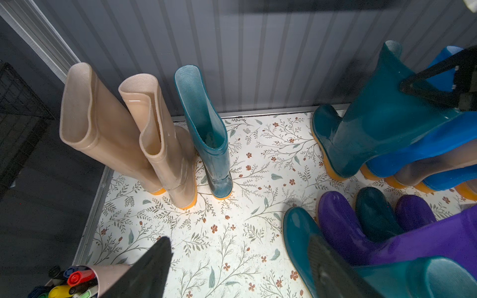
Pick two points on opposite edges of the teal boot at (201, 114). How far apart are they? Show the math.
Physical size ≈ 27.1 cm
Edge pixels: (183, 66), (230, 193)
Apparent size = √((230 − 183)² + (193 − 66)²) = 135 px
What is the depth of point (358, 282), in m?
0.06
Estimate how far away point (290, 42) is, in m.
0.44
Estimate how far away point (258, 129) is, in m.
0.55
